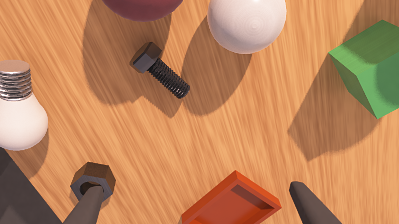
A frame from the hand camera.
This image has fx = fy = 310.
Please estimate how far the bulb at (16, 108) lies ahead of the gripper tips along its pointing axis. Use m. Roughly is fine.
Around 0.14m to go.

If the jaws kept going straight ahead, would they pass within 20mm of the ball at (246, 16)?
no

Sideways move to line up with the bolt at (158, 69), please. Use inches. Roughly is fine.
About 1in to the left, I think.

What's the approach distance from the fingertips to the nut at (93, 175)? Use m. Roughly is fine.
0.16m in the pointing direction.

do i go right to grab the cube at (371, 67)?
yes

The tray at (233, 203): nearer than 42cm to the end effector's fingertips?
yes

